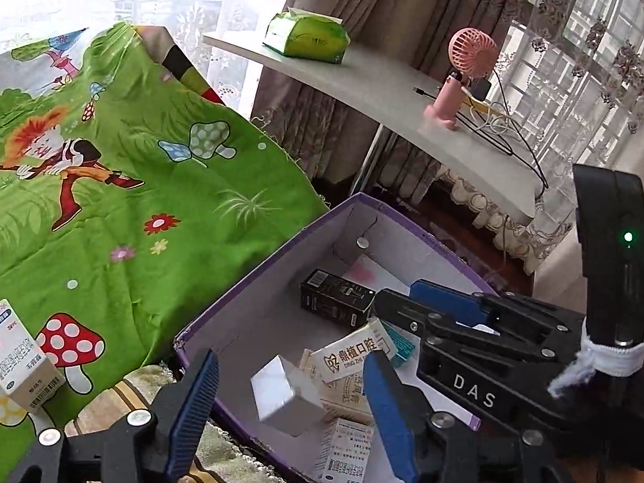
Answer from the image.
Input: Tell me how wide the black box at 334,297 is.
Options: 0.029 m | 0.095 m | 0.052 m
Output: 0.052 m
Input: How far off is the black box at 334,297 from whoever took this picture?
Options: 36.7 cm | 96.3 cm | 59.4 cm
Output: 36.7 cm
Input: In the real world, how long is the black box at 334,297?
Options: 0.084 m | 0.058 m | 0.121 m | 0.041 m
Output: 0.084 m
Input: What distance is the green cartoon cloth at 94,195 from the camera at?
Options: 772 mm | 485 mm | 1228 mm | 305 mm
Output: 305 mm
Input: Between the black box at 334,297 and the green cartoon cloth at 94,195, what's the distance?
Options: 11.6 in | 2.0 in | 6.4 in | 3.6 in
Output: 11.6 in
